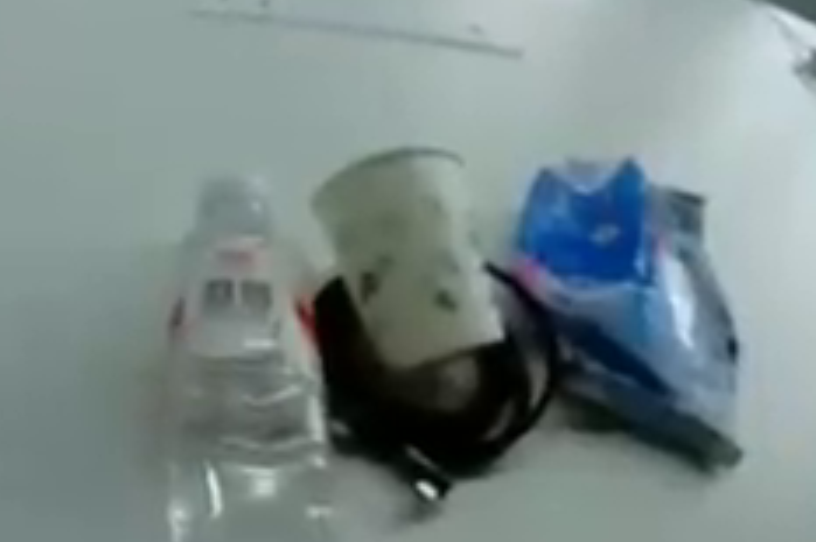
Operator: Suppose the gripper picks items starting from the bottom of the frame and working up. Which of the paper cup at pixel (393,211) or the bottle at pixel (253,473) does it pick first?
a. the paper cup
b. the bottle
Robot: b
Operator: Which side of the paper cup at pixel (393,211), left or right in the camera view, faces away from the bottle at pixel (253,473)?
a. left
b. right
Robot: b
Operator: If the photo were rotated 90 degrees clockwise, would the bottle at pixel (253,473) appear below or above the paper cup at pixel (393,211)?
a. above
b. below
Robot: a
